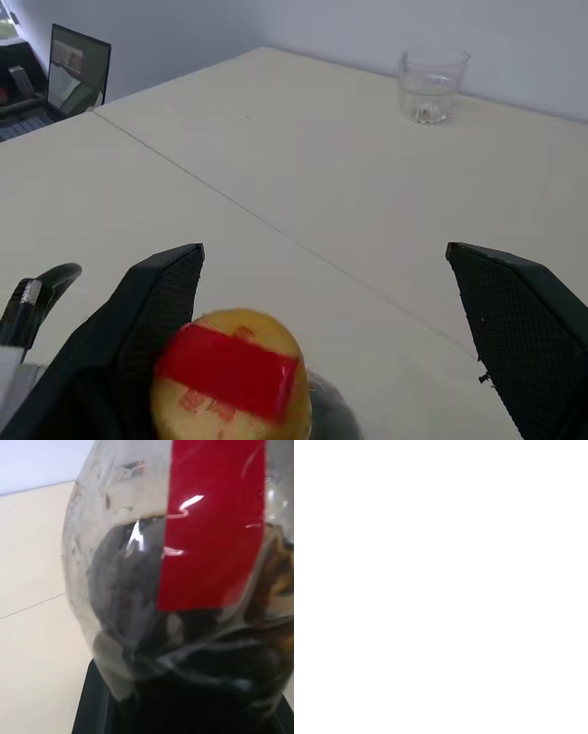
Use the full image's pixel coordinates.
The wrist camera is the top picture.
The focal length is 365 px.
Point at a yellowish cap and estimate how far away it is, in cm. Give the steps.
Position in the image: (229, 376)
Endpoints: (153, 373), (307, 373)
Size in pixels = 307 − 153 = 154 px
Physical size ≈ 2.9 cm
Depth = focal length × physical size / size in pixels = 365 × 2.9 / 154 = 6.9 cm
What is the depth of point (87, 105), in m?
0.813
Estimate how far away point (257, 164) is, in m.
0.432
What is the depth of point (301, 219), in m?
0.353
